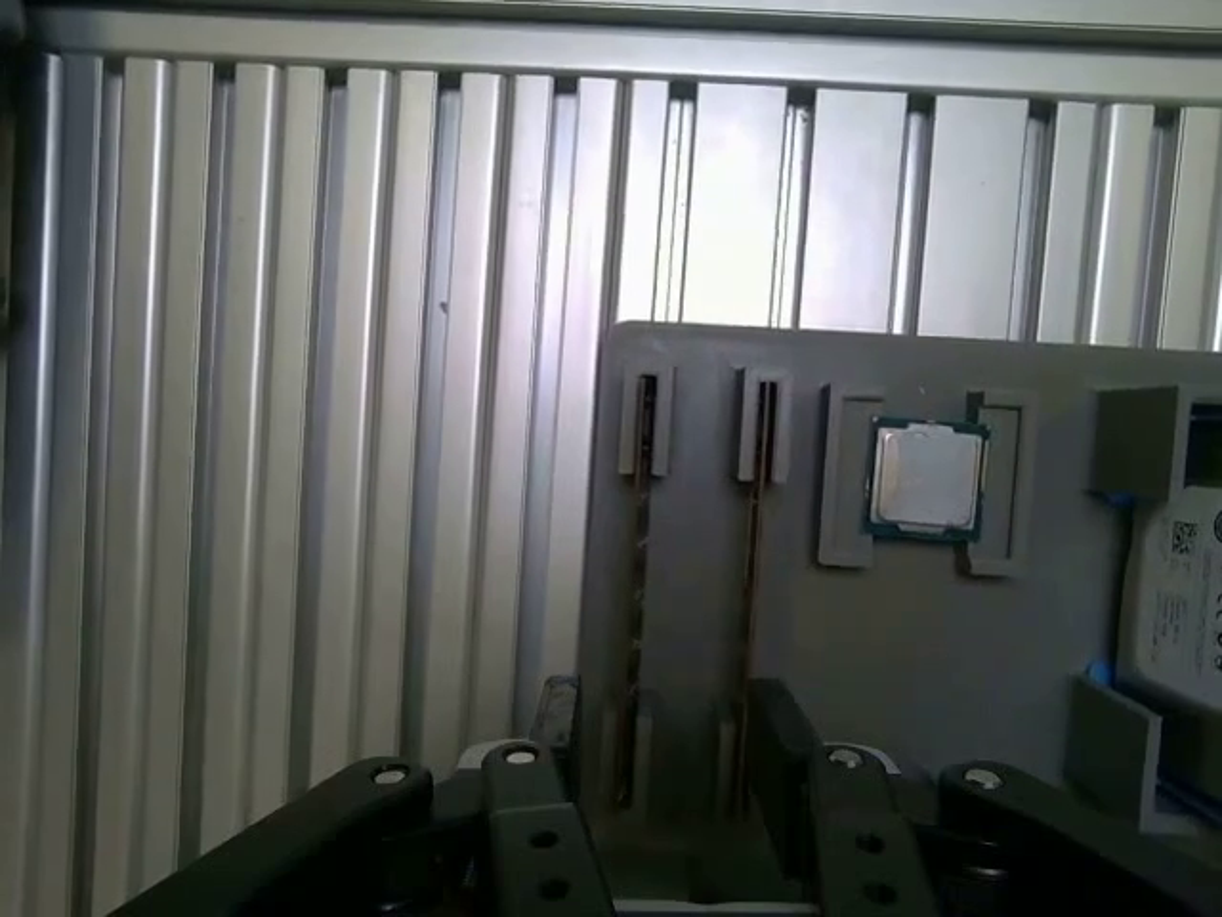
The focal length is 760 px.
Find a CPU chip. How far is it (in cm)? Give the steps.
Position in the image: (927, 480)
Opposite edges: (922, 540), (931, 423)
Span in the image = sqrt((931 - 922)**2 + (540 - 423)**2) = 117 px
True span ~ 3.6 cm
Depth = focal length * true span / span in the image = 760 * 3.6 / 117 = 23.4 cm
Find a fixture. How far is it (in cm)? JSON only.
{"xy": [900, 650], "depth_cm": 24.4}
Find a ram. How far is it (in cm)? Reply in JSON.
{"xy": [642, 428], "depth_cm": 23.4}
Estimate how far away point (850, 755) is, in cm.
11.3
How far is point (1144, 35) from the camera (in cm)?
23.8
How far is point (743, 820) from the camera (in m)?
0.247
